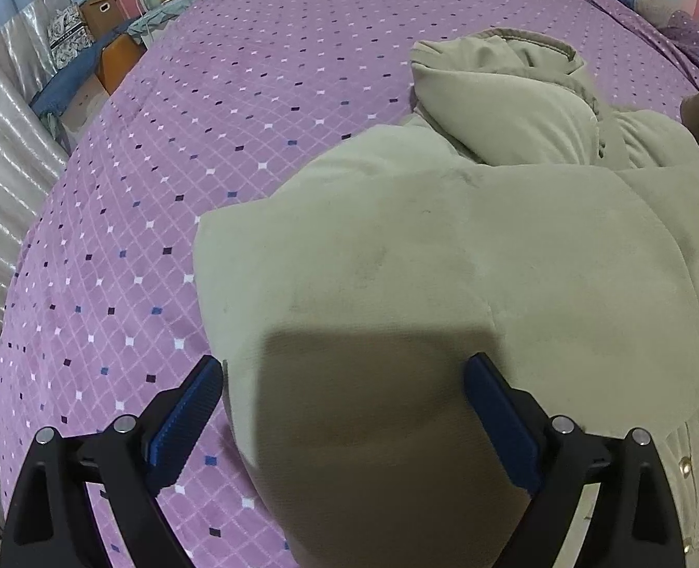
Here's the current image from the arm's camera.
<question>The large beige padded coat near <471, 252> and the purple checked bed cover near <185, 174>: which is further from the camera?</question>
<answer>The purple checked bed cover.</answer>
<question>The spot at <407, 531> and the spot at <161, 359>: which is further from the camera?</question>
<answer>The spot at <161, 359>.</answer>
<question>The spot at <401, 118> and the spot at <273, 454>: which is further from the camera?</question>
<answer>The spot at <401, 118>.</answer>
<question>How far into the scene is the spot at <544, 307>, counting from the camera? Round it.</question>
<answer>Roughly 11 centimeters.</answer>
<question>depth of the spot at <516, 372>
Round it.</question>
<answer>Roughly 11 centimeters.</answer>
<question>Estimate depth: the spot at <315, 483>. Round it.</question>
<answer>Roughly 10 centimeters.</answer>
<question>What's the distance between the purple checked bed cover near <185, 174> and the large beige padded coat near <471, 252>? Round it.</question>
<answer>Roughly 26 centimeters.</answer>
